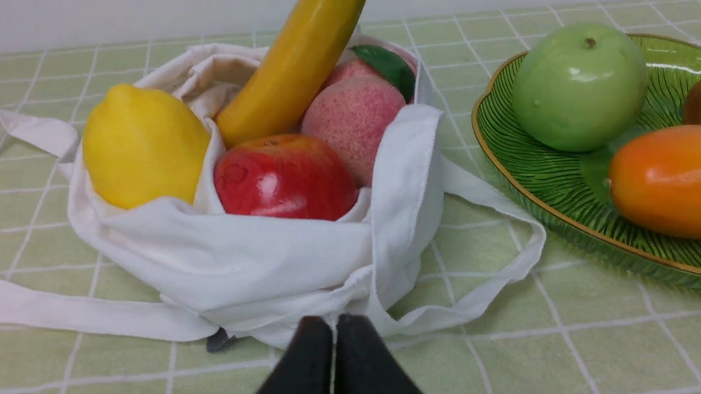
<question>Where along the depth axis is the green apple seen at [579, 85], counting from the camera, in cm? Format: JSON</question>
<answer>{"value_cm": 34.0}</answer>
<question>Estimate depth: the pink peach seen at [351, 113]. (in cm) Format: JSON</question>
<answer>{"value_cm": 29.3}</answer>
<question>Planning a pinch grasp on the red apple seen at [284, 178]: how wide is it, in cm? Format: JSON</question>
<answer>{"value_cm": 6.6}</answer>
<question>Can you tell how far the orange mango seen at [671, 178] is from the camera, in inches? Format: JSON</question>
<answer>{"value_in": 11.3}</answer>
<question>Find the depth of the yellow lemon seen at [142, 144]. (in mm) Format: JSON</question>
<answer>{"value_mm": 271}</answer>
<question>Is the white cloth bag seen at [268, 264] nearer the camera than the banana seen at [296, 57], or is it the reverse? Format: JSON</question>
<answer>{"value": "white cloth bag"}</answer>
